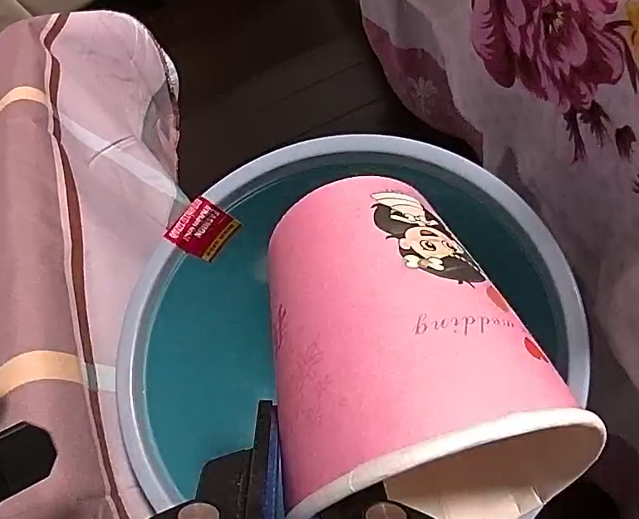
From this vantage point, how far off is the point at x=497, y=413 in cm?
Answer:
8.0
Camera distance of the point at x=626, y=19 in cm?
Answer:
15.5
Which is nearest the camera out of the point at x=87, y=227 and the point at x=98, y=170?
Answer:
point at x=87, y=227
depth from camera for the point at x=487, y=141
(in cm)
Answer:
32.7
